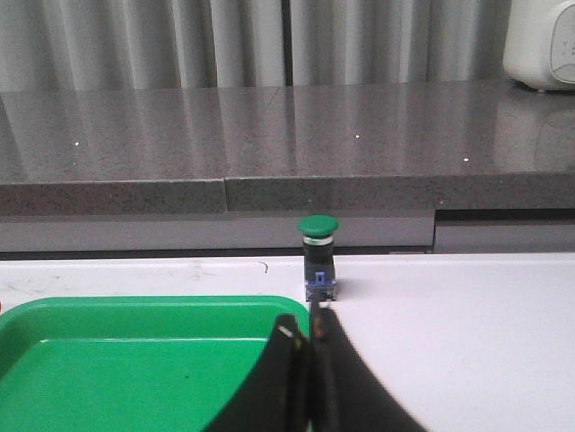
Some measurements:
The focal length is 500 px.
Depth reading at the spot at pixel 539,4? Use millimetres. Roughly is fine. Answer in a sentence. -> I'd estimate 839 mm.
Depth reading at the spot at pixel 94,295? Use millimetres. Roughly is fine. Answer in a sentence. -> I'd estimate 516 mm.
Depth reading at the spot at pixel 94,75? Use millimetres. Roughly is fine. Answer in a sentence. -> I'd estimate 1142 mm.
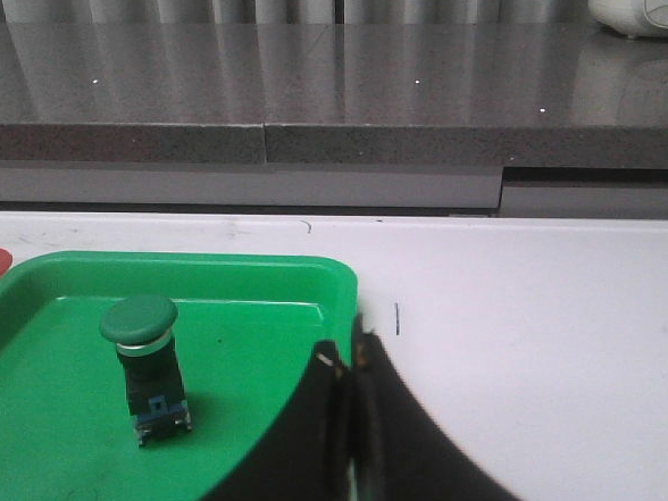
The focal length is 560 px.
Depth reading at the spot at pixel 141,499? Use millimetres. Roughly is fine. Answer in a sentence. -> I'd estimate 287 mm.
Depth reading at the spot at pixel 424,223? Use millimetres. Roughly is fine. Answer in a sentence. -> I'd estimate 544 mm.
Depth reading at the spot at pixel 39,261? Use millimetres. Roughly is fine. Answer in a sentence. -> I'd estimate 433 mm.
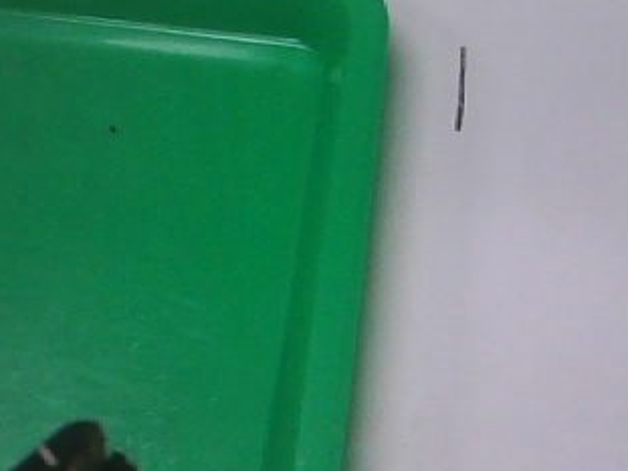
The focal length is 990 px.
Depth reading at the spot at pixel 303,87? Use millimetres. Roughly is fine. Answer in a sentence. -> I'd estimate 367 mm.
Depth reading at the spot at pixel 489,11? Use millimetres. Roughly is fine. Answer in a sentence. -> I'd estimate 386 mm.
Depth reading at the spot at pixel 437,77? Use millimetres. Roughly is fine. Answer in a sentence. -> I'd estimate 370 mm.
